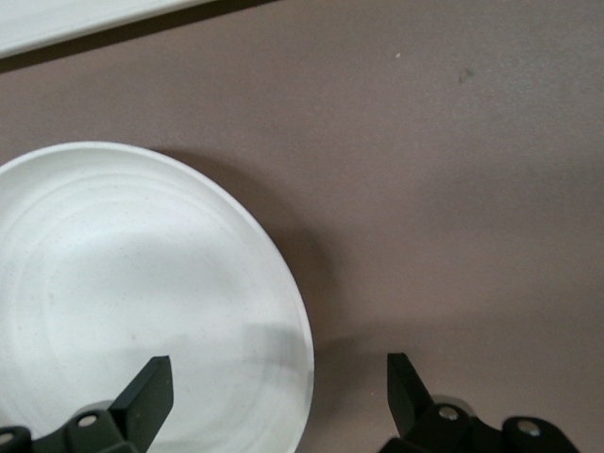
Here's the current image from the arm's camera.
Q1. Looking at this photo, would you say the spot at column 142, row 394 is nearer to the camera than the plate located at column 124, row 284? Write 1 for yes and 0 for no.
A1. 1

Q2. The plate located at column 124, row 284 from the spot at column 534, row 401, distance? Answer in a sentence.
A2. A straight line from the plate located at column 124, row 284 to the spot at column 534, row 401 would be 21.1 centimetres long.

Q3. How far is the spot at column 496, row 182 away from the spot at column 512, row 80? Answer in a sentence.
A3. The 3D distance between the spot at column 496, row 182 and the spot at column 512, row 80 comes to 4.4 centimetres.

Q4. What is the depth value of the spot at column 534, row 401? Answer in a sentence.
A4. The spot at column 534, row 401 lies at roughly 17.4 centimetres from the camera.

Q5. Find the distance between the spot at column 186, row 87 and the camera. Answer in a sentence.
A5. The range from the camera to the spot at column 186, row 87 is 17.4 centimetres.

Q6. depth from camera for the spot at column 512, row 80
Answer in a sentence.
A6. The spot at column 512, row 80 lies at roughly 15.6 centimetres from the camera.

